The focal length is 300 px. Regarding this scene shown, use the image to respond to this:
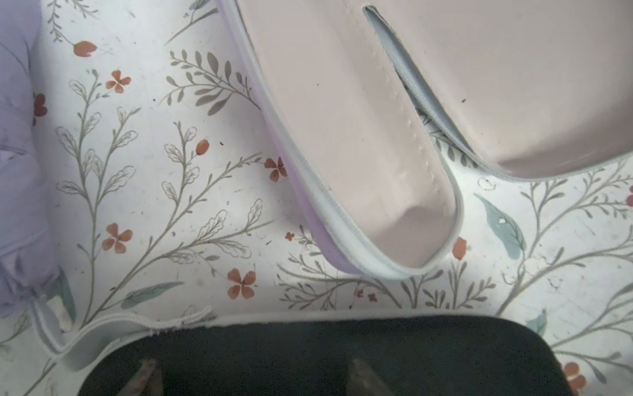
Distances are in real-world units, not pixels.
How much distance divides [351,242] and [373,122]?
0.223 ft

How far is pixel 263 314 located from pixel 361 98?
3.93 inches

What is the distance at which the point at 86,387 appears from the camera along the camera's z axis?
0.304 feet

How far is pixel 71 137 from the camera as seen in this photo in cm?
12.7

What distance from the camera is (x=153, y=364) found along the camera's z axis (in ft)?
0.27

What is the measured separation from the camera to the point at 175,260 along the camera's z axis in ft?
0.41

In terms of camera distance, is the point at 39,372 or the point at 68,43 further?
the point at 68,43

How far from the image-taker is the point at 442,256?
12.5cm

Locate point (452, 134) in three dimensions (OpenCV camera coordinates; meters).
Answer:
(0.058, -0.026, 0.149)

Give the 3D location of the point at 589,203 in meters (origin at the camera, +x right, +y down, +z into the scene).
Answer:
(0.118, 0.003, 0.158)

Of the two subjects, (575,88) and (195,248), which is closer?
(195,248)

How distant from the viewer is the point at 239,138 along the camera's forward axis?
0.14 m

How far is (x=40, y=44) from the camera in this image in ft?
0.44

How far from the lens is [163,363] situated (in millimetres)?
101

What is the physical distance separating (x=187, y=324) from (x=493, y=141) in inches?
6.15

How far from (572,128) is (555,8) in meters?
0.05
